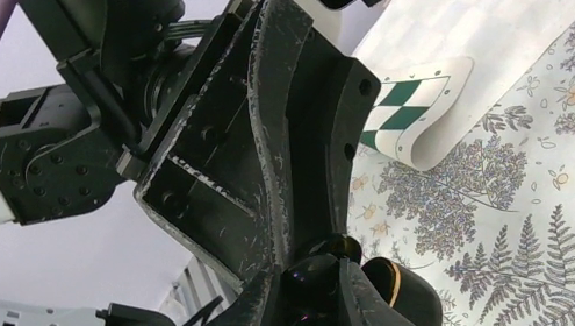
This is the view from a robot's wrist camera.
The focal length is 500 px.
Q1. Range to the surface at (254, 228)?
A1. About 0.171 metres

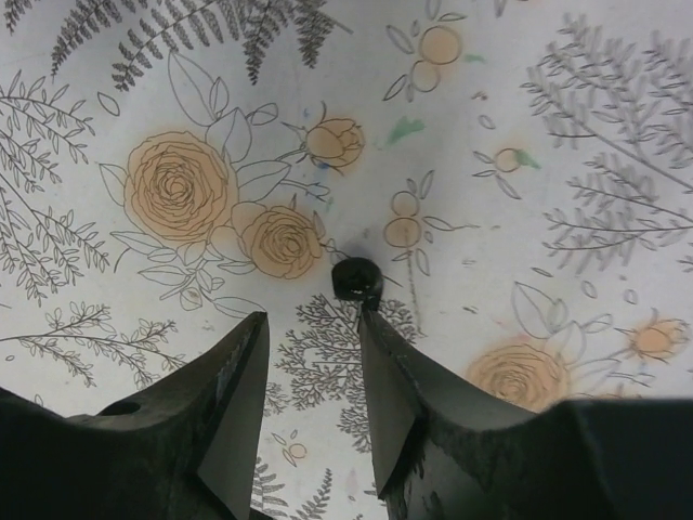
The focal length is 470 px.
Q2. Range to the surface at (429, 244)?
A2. About 0.169 metres

